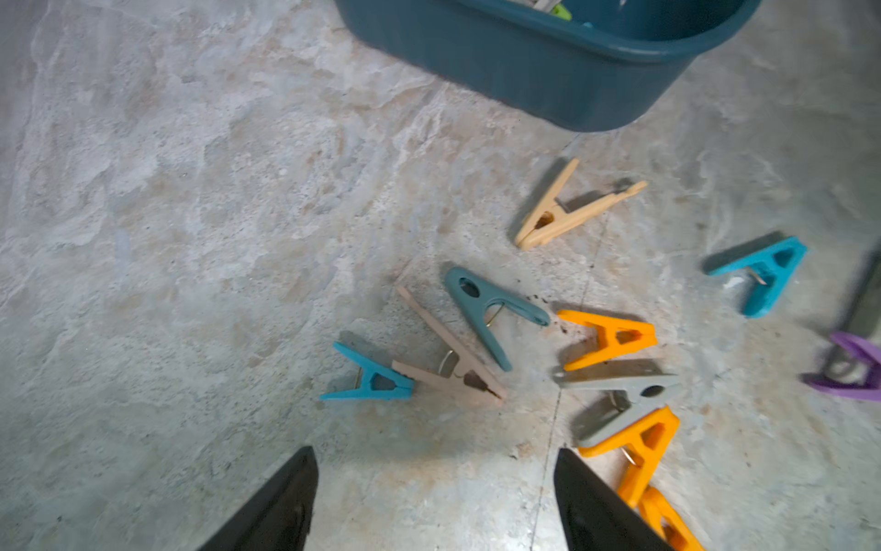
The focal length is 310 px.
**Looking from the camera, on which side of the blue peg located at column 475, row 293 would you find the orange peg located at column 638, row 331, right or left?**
right

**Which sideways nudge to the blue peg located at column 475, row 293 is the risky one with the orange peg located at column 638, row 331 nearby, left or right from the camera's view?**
right

